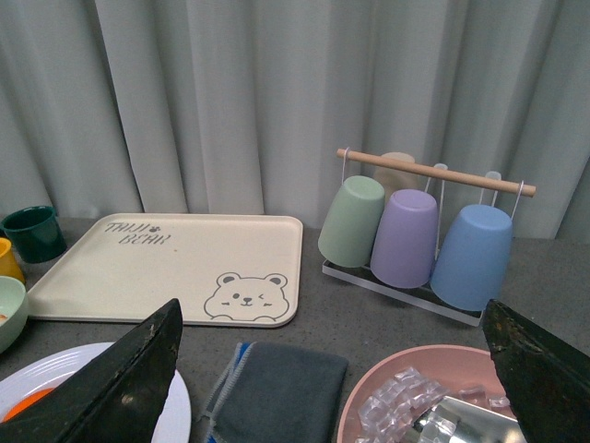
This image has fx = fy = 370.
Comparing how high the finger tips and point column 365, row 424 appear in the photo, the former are higher.
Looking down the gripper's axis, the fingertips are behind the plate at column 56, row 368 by 0.196 m.
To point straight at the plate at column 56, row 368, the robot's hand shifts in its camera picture down.
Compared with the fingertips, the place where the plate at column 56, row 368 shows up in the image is lower.
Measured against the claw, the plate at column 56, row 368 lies left.
